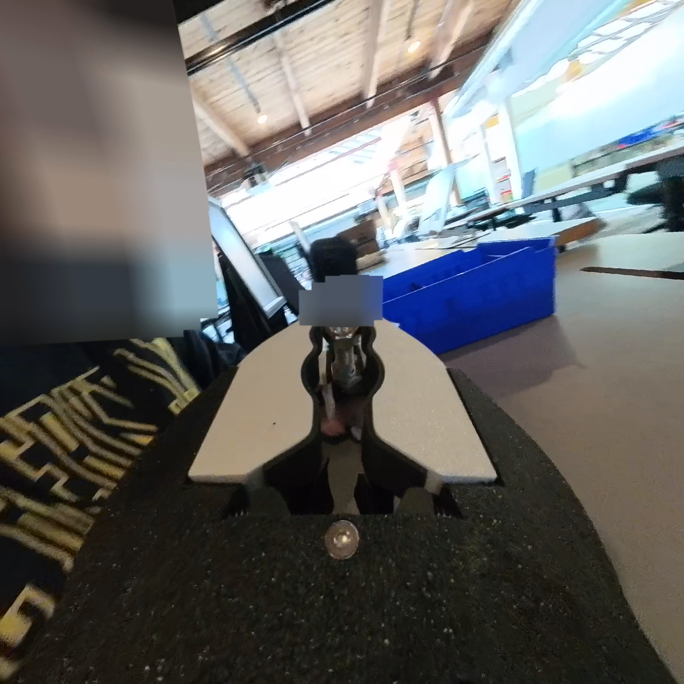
The distance from the camera to the spot at pixel (475, 282) is 0.4 m.
The estimated depth of the spot at pixel (603, 86) from the camera is 3.7 m.
The camera is separated from the spot at pixel (334, 20) by 3.3 m.
As the crow flies, the spot at pixel (475, 282) to the spot at pixel (524, 44) is 6.5 m.
The depth of the spot at pixel (569, 64) is 4.1 m.
The distance between the lens and the spot at pixel (524, 44) is 4.3 m.
The estimated depth of the spot at pixel (346, 7) from the camera is 3.2 m.
